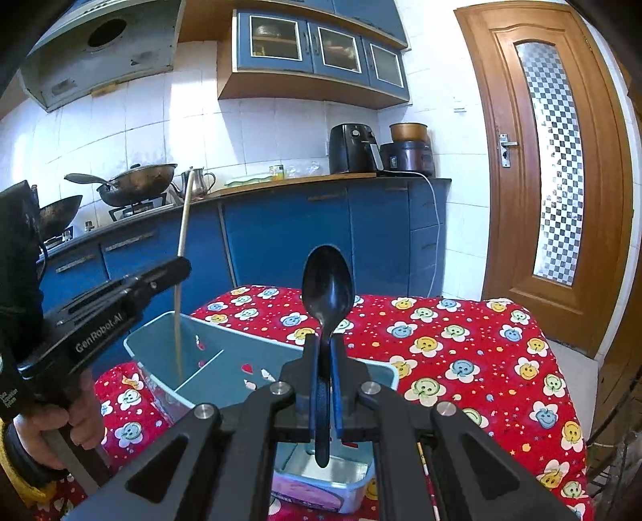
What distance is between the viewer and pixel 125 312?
0.093m

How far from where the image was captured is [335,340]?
4.43 inches

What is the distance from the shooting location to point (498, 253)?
1090 millimetres

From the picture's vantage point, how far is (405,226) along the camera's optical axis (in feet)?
3.671

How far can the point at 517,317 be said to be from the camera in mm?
285

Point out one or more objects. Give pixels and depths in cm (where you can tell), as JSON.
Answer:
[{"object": "black plastic spoon", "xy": [327, 289], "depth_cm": 12.3}, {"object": "chopstick", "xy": [182, 241]}, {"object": "box", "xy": [224, 357], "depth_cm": 16.9}, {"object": "wooden door", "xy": [549, 160]}, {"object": "air fryer", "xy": [353, 148], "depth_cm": 105.5}, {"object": "red flower-print cloth", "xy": [461, 353], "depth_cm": 24.7}]

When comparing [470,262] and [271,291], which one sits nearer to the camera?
[271,291]

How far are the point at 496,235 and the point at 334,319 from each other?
1357 millimetres

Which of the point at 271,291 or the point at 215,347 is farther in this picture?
the point at 271,291

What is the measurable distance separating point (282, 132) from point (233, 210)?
30.11 inches

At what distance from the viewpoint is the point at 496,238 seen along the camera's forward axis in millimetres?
1078

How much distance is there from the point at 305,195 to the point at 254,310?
19.82 inches

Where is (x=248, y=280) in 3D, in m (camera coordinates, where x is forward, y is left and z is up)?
(0.752, 0.232, -0.008)

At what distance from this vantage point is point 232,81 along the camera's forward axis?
0.753m

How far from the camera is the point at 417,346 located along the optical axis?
27.5cm

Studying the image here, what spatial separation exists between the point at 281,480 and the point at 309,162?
55.54 inches

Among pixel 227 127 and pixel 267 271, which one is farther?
pixel 227 127

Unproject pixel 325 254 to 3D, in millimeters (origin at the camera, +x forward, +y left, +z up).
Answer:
(124, -2, 12)
